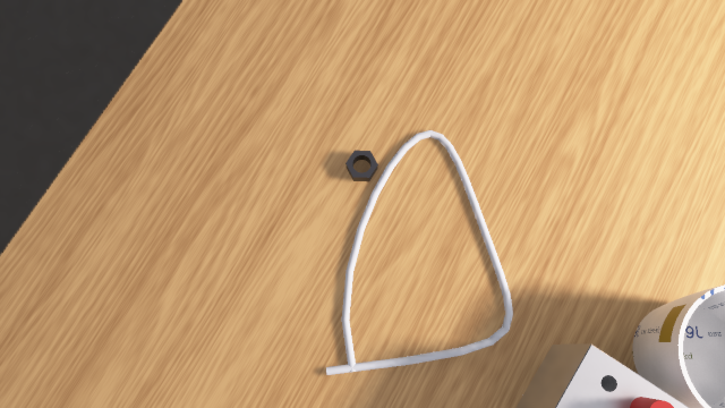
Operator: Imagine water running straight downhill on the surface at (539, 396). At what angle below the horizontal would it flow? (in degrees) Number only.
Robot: 90
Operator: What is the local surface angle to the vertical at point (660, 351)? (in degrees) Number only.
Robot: 4
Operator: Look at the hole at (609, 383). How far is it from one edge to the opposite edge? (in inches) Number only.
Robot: 0.3
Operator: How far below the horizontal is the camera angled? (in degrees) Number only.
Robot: 76
